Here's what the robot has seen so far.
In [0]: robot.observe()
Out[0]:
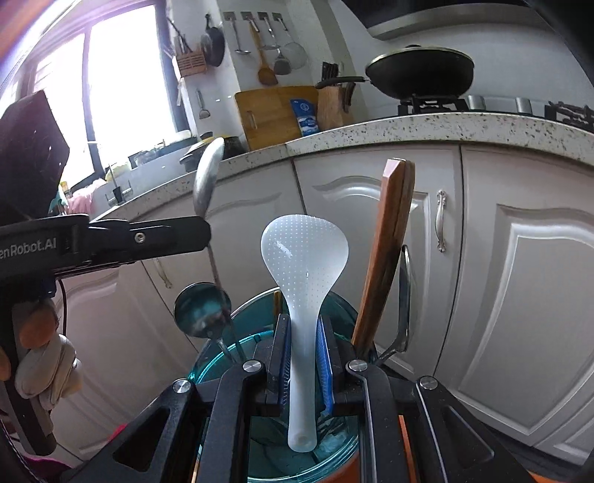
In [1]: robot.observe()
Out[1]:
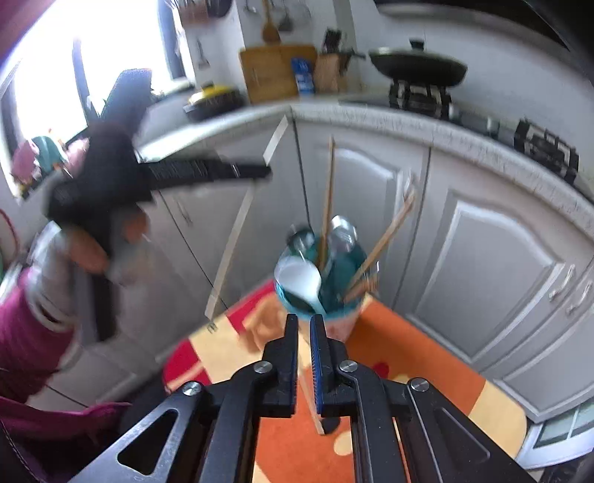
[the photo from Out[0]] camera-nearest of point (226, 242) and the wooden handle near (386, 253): The wooden handle near (386, 253).
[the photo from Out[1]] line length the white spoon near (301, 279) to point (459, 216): 39.9 cm.
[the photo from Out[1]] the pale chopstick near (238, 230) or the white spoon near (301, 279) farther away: The pale chopstick.
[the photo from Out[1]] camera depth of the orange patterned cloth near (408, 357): 30.8 cm.
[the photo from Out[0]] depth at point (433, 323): 43.7 cm.
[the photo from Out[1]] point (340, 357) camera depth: 8.5 cm.
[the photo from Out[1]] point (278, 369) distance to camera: 8.0 cm.
